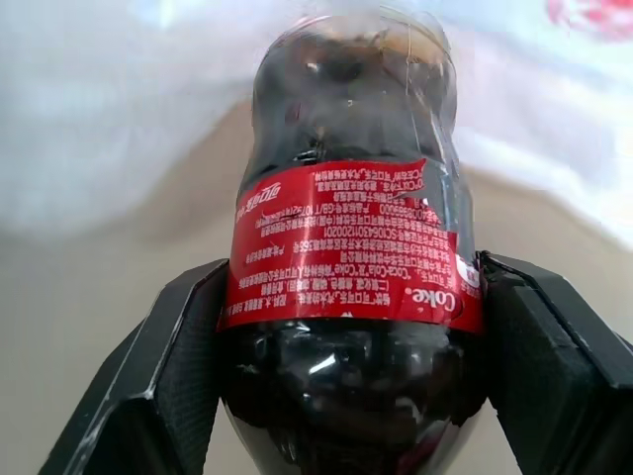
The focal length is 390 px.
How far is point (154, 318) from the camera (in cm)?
6.8
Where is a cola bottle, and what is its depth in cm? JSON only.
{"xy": [350, 329], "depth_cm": 6.5}
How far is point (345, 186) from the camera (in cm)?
7.4
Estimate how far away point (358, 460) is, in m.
0.066
